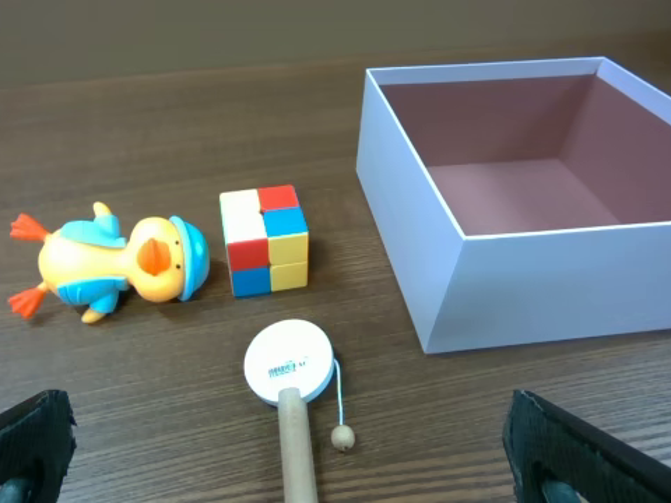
What's the camera depth reading for the colour cube @ (266,241), in centimeters? Reply in plain English.
Answer: Close to 26.8 centimeters.
Should the hand be moved left or right to match up with the yellow duck toy @ (108,263)? Reply in plain English.
Answer: Going by the photo, left.
How much more forward travel do the fingers need to be level with the wooden stick @ (290,370), in centimeters? Reply in plain English.
Answer: That'd be 12.0 centimeters.
Is the pointing axis of your fingers within 2 centimeters of the colour cube @ (266,241)? (Y/N)
Answer: N
What advance is still needed to bring the fingertips level with the yellow duck toy @ (108,263), in centimeters? Reply in plain English.
Answer: About 16.8 centimeters.
